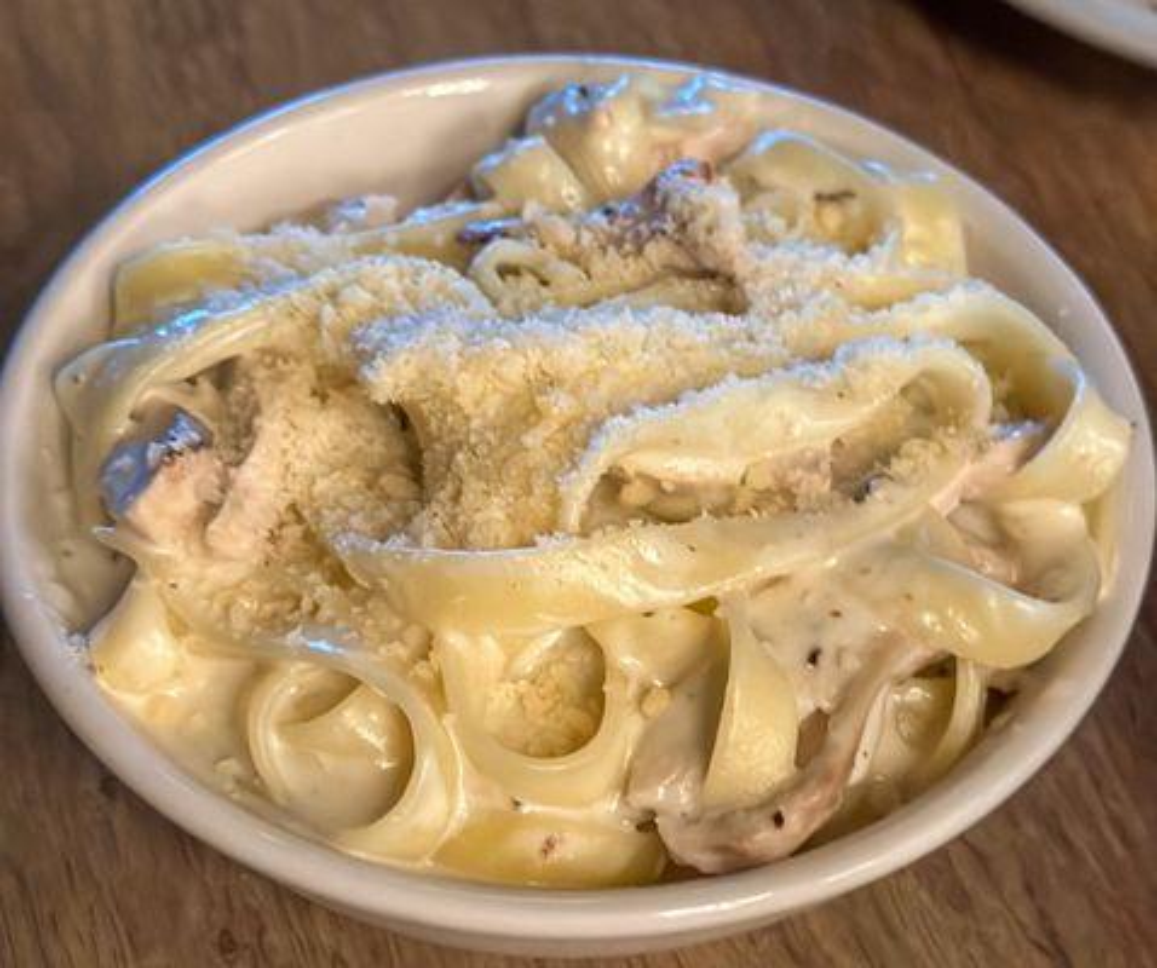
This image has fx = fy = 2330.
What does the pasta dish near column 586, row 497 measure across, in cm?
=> Around 14.5 cm
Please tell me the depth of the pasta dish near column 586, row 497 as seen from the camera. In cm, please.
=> Around 31.8 cm
